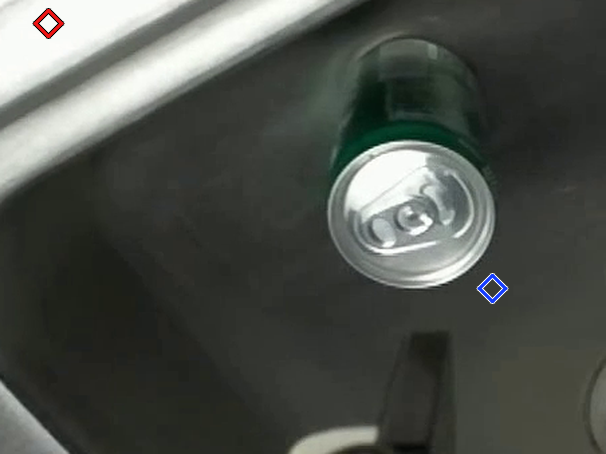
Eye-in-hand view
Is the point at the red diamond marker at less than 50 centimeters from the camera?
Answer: yes
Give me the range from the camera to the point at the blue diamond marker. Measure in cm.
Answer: The camera is 45 centimeters from the point at the blue diamond marker.
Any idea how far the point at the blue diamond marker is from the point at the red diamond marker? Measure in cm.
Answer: I'd say 24 centimeters.
